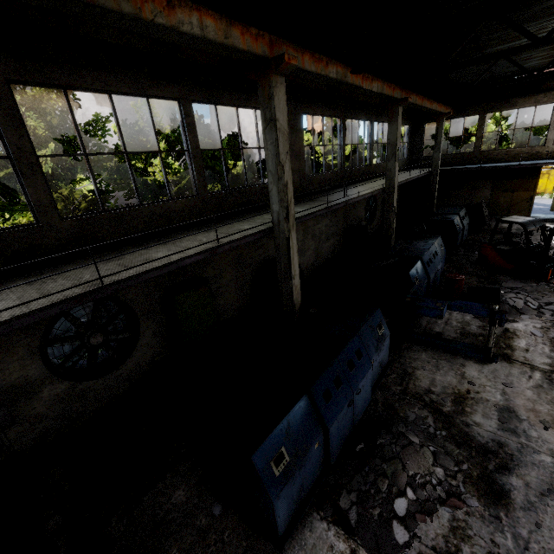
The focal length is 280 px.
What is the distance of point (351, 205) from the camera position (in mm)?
17188

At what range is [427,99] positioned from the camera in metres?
15.7

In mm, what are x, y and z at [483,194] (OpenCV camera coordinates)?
(16618, -6654, 22297)

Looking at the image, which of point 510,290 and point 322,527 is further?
point 510,290

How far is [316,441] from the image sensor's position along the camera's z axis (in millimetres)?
4969

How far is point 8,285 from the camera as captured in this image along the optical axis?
17.1 ft

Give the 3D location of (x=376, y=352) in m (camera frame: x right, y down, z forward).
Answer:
(2.49, 1.90, 6.96)

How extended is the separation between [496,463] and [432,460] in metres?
1.31

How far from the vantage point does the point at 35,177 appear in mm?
5656

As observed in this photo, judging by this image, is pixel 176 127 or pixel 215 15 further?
pixel 176 127

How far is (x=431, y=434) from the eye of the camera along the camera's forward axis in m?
5.93

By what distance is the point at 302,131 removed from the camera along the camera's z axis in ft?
40.0

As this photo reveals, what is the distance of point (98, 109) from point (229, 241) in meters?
77.3

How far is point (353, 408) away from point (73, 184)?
42.5ft

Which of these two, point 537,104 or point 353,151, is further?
point 353,151

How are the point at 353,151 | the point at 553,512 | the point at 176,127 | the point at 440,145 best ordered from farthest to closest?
the point at 353,151, the point at 440,145, the point at 176,127, the point at 553,512

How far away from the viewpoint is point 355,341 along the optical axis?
6320 millimetres

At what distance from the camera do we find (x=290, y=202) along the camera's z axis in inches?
294

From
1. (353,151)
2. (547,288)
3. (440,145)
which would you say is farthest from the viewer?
(353,151)

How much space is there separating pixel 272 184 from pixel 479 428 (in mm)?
7346

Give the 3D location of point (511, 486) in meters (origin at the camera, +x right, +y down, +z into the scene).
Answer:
(4.13, 3.70, 4.88)

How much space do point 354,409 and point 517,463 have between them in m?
3.02

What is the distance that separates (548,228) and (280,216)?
37.0 ft
